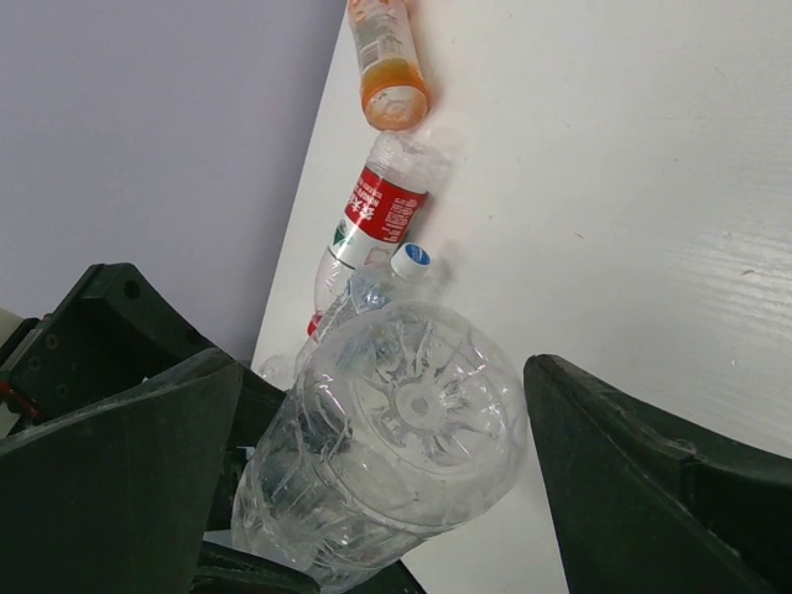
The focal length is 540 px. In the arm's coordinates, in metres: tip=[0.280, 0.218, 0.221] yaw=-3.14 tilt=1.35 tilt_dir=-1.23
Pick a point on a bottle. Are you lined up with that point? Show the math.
Bottle: at (390, 454)
Spot straight below the gripper: (379, 360)
Error right in the image ≈ 0.007 m
Error up in the image ≈ -0.025 m
Image right, in the arm's axes = (cos(yaw), sin(yaw)) = (cos(-3.14), sin(-3.14)) = (-1.000, -0.002)
Image up, in the arm's axes = (-sin(yaw), cos(yaw)) = (0.002, -1.000)
Move = error right · image right + error up · image up = 0.007 · (-1.000, -0.002) + (-0.025) · (0.002, -1.000) = (-0.007, 0.025) m
Goal = tip + move = (0.280, 0.218) + (-0.007, 0.025) = (0.273, 0.243) m
Distance to move = √((-0.007)² + 0.025²) = 0.026 m
Lined up (within 0.02 m)? 0.026 ≥ 0.02, so no
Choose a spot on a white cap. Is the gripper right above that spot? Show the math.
White cap: at (412, 260)
Spot straight below the gripper: (379, 360)
Error right in the image ≈ -0.208 m (measured parallel to the ground, though from here the point appears right of the landing spot)
Error up in the image ≈ 0.130 m
Image right, in the arm's axes = (cos(yaw), sin(yaw)) = (cos(-3.14), sin(-3.14)) = (-1.000, -0.002)
Image up, in the arm's axes = (-sin(yaw), cos(yaw)) = (0.002, -1.000)
Move = error right · image right + error up · image up = -0.208 · (-1.000, -0.002) + 0.130 · (0.002, -1.000) = (0.208, -0.130) m
Goal = tip + move = (0.280, 0.218) + (0.208, -0.130) = (0.488, 0.088) m
Distance to move = √(0.208² + (-0.130)²) = 0.245 m
Lined up (within 0.02 m)? 0.245 ≥ 0.02, so no
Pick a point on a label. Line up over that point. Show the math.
Label: at (383, 207)
Spot straight below the gripper: (379, 360)
Error right in the image ≈ -0.242 m
Error up in the image ≈ 0.189 m
Image right, in the arm's axes = (cos(yaw), sin(yaw)) = (cos(-3.14), sin(-3.14)) = (-1.000, -0.002)
Image up, in the arm's axes = (-sin(yaw), cos(yaw)) = (0.002, -1.000)
Move = error right · image right + error up · image up = -0.242 · (-1.000, -0.002) + 0.189 · (0.002, -1.000) = (0.242, -0.189) m
Goal = tip + move = (0.280, 0.218) + (0.242, -0.189) = (0.522, 0.029) m
Distance to move = √(0.242² + (-0.189)²) = 0.307 m
Lined up before the move (within 0.02 m)? 0.307 ≥ 0.02, so no
